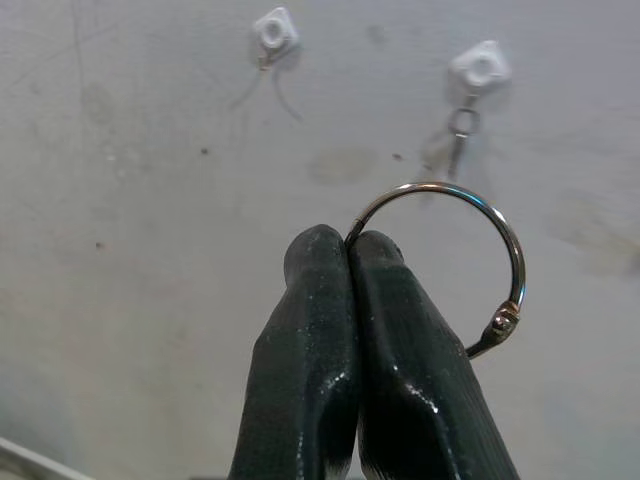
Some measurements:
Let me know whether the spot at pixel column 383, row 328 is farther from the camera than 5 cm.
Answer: Yep
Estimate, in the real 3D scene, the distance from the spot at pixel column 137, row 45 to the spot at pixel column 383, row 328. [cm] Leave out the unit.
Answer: 56.6
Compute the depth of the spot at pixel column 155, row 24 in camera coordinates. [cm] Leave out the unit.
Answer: 48.8
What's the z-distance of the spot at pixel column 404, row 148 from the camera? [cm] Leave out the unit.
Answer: 41.6
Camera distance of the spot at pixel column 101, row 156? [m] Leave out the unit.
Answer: 0.581
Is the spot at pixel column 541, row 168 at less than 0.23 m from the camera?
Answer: Nope
